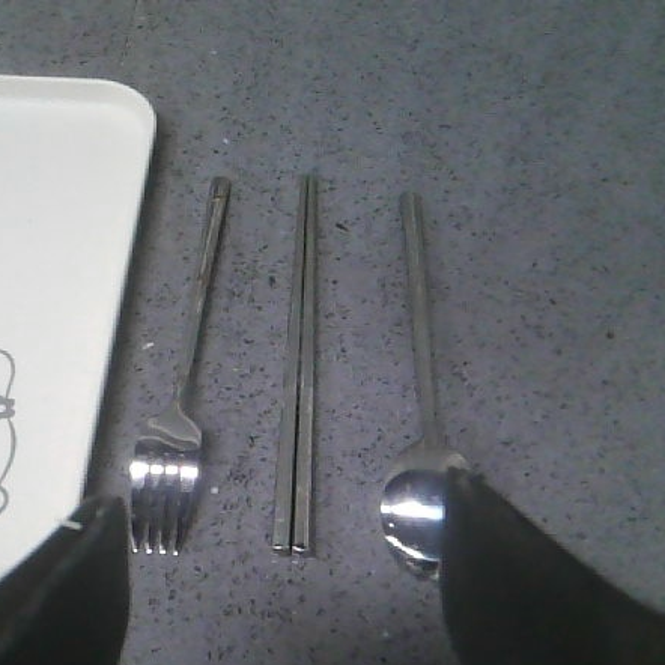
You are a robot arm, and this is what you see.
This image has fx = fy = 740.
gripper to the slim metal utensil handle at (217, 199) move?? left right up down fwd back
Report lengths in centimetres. The move that takes the tool tip to the slim metal utensil handle at (217, 199), in its own frame, is 3.3 cm left, 1.1 cm up and 26.0 cm forward.
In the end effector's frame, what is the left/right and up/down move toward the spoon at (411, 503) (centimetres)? In the gripper's own frame, pointing the fingers straight at the spoon at (411, 503) calls for a shift of 4.6 cm right and 7.9 cm down.
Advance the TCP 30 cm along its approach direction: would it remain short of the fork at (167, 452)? Nope.
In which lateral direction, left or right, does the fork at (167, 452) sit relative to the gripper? For alignment with the fork at (167, 452), the direction of travel is left.
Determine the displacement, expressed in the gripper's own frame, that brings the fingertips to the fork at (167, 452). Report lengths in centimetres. The TCP reaches the fork at (167, 452) after a tool-frame translation of 4.5 cm left, 6.7 cm down and 15.2 cm forward.
